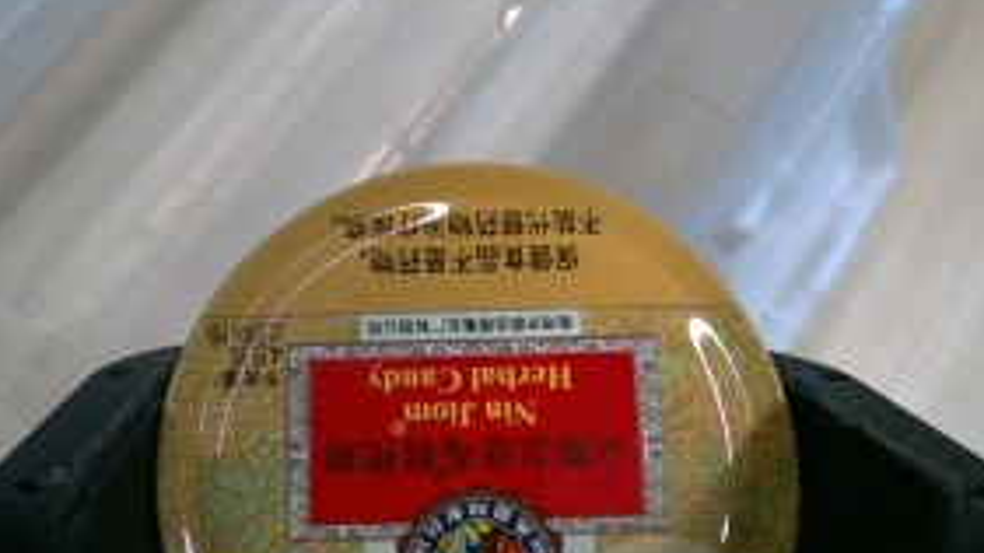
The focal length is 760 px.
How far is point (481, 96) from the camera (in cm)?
25.5
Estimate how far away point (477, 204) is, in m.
0.081
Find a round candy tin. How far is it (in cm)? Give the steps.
Location: (481, 477)
Endpoints: (162, 463), (793, 463)
Apparent span = 793 - 162 = 631 px
True span ~ 6.5 cm
Depth = focal length * true span / apparent span = 760 * 6.5 / 631 = 7.8 cm
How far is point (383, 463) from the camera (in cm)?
7.7
